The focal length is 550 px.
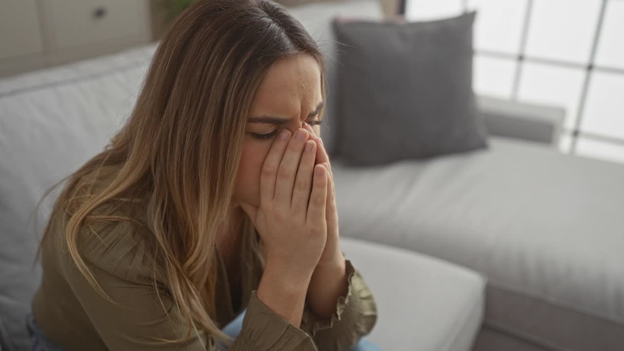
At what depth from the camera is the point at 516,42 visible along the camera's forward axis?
3.06 meters

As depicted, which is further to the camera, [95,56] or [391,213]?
[95,56]

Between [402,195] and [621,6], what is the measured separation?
1825mm

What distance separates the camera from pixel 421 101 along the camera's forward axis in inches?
73.0

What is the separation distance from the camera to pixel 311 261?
0.87 m

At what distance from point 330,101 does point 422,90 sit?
0.32 m

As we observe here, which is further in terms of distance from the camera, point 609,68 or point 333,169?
point 609,68

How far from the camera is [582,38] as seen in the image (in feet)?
9.42

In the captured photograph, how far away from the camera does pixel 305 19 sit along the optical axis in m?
1.96

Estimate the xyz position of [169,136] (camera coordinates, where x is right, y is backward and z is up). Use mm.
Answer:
(-206, -800, 56)

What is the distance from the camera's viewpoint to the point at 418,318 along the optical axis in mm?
1196

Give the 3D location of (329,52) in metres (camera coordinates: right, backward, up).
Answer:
(0.06, -1.92, 0.43)

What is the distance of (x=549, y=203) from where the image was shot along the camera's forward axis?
1.63 meters

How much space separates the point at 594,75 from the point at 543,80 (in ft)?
0.83

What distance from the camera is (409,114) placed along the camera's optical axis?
1.85m

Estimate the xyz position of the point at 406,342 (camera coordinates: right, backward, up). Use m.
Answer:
(0.19, -1.13, -0.34)

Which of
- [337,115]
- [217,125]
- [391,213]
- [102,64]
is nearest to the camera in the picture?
[217,125]

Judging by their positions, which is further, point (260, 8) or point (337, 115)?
point (337, 115)

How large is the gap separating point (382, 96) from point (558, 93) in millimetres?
1649

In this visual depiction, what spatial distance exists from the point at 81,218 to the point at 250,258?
1.28 feet

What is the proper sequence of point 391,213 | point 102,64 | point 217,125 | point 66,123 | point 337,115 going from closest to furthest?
1. point 217,125
2. point 66,123
3. point 102,64
4. point 391,213
5. point 337,115

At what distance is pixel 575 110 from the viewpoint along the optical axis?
301cm

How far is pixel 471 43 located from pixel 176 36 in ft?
4.61
